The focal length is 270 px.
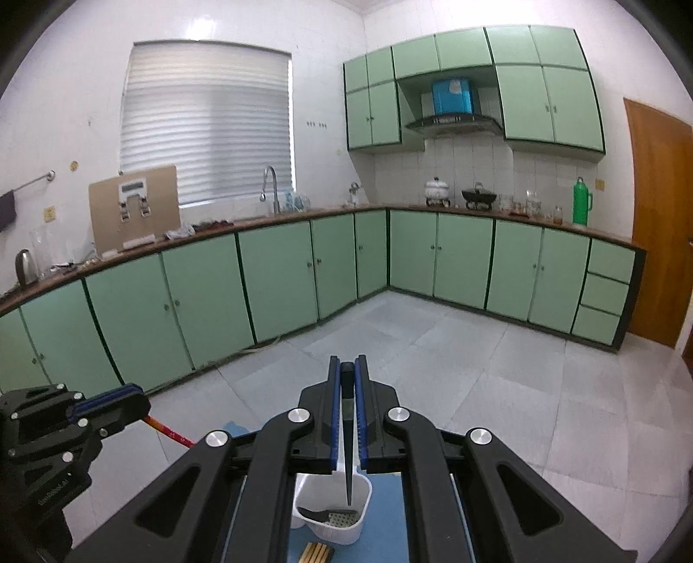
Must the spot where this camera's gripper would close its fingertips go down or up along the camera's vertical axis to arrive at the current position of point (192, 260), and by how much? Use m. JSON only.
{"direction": "up", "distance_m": 0.214}

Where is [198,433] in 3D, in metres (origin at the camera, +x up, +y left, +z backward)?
(-0.632, 0.674, -0.953)

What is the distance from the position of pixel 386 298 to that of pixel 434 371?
1.09 metres

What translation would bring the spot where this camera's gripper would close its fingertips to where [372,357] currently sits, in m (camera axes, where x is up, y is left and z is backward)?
(-0.329, -0.150, -1.392)

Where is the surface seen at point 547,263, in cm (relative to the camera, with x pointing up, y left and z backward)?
(21.7, -137.0, -142.6)

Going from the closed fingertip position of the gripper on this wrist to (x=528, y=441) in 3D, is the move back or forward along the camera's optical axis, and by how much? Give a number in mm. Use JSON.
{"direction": "forward", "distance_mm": 674}

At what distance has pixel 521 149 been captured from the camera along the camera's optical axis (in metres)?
1.58

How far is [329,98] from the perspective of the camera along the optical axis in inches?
82.97

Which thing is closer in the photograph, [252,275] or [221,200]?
[252,275]

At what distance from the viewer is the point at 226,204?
175.0 centimetres

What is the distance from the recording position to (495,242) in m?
1.67

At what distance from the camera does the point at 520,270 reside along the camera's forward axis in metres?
1.59

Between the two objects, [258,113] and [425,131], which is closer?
[258,113]

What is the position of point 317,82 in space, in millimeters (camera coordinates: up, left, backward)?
(2054, 280, -1950)

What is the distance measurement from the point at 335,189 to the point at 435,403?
82.93 inches

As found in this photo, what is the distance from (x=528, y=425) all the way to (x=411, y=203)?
2347mm

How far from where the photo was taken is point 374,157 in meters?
2.75

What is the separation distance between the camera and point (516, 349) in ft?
4.73

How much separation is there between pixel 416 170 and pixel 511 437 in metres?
2.49

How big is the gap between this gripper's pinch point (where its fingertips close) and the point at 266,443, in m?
0.07

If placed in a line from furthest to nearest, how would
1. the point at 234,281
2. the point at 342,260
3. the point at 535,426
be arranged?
the point at 342,260, the point at 234,281, the point at 535,426

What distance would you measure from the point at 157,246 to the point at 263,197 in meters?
0.84

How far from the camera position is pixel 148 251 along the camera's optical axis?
39.56 inches

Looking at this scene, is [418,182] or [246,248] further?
[418,182]

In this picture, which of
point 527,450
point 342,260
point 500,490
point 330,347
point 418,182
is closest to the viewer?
point 500,490

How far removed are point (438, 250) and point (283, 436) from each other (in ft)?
7.05

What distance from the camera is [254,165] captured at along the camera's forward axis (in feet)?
5.99
